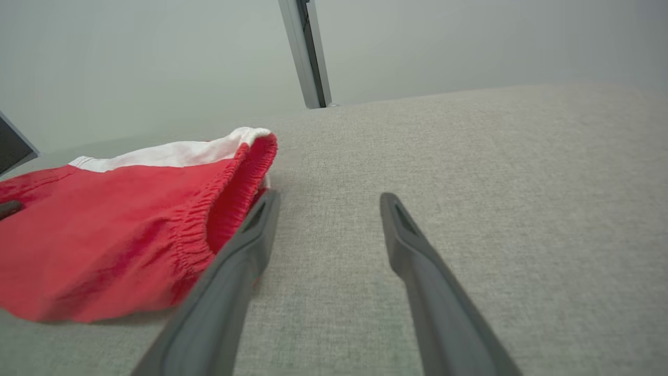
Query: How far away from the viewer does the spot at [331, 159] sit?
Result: The camera is 242mm from the spot at [331, 159].
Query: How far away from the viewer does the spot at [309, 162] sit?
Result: The camera is 246mm from the spot at [309, 162].
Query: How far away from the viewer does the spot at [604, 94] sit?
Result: The camera is 267mm from the spot at [604, 94].
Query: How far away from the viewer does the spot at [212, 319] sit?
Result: The camera is 59mm from the spot at [212, 319].
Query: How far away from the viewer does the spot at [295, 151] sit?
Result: The camera is 267mm from the spot at [295, 151].
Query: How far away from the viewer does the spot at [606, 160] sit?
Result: The camera is 186mm from the spot at [606, 160].
